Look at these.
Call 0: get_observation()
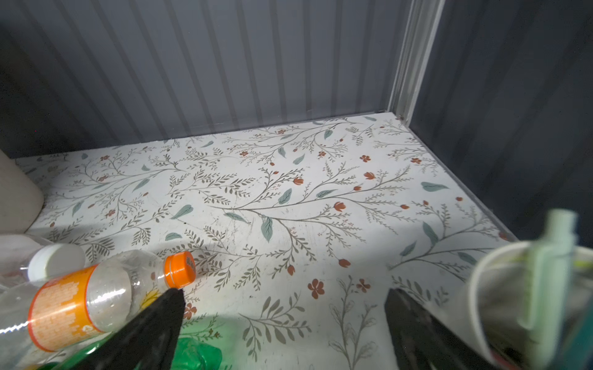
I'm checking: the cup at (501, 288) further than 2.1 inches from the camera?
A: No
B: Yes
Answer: B: Yes
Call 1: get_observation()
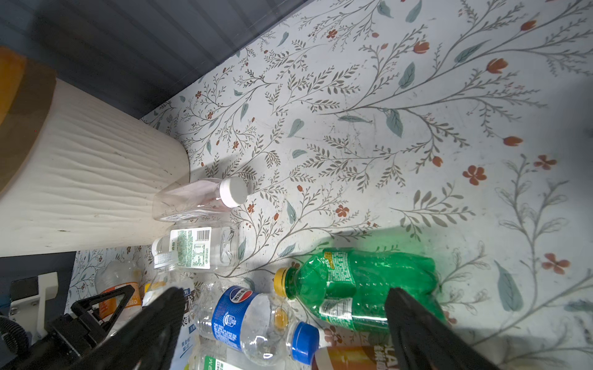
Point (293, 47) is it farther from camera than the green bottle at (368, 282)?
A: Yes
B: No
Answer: A: Yes
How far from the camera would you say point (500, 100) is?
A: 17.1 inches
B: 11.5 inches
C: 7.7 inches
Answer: C: 7.7 inches
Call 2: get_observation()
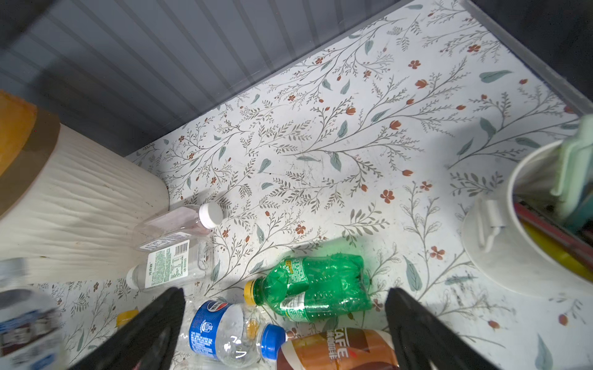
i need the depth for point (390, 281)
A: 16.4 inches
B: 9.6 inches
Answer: B: 9.6 inches
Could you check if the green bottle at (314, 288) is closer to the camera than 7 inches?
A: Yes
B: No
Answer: B: No
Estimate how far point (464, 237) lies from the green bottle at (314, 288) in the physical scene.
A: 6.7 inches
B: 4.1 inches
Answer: A: 6.7 inches
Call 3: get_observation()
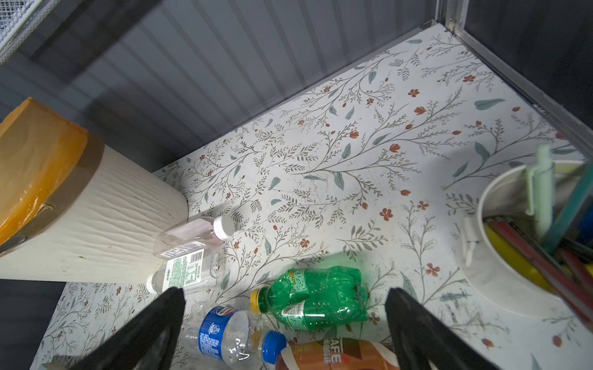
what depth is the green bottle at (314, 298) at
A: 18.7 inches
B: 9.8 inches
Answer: B: 9.8 inches
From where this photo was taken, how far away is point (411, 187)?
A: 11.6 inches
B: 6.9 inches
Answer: A: 11.6 inches
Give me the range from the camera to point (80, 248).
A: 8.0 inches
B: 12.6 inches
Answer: B: 12.6 inches
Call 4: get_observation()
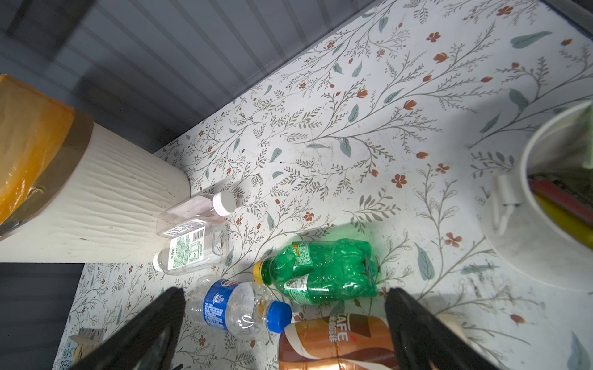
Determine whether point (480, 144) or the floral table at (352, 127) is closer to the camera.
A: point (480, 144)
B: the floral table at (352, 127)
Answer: A: point (480, 144)
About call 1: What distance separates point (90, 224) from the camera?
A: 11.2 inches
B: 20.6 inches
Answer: A: 11.2 inches
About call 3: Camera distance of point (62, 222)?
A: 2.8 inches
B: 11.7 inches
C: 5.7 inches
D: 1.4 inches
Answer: B: 11.7 inches
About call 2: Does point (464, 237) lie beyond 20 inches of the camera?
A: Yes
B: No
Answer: B: No
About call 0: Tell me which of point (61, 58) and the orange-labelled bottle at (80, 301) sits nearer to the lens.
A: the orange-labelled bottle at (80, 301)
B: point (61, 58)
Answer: A: the orange-labelled bottle at (80, 301)
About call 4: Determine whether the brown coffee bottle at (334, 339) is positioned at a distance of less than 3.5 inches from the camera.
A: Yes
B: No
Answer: B: No
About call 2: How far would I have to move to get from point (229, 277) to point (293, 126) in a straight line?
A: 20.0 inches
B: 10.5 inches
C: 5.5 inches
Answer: B: 10.5 inches
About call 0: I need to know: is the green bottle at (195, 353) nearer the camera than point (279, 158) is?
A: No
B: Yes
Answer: B: Yes
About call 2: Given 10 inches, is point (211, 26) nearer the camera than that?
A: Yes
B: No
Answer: B: No
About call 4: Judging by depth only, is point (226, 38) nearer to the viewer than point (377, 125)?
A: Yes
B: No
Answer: B: No
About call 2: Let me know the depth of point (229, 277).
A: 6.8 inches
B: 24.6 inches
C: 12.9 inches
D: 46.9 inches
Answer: C: 12.9 inches
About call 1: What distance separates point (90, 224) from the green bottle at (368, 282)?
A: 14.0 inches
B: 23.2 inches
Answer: A: 14.0 inches
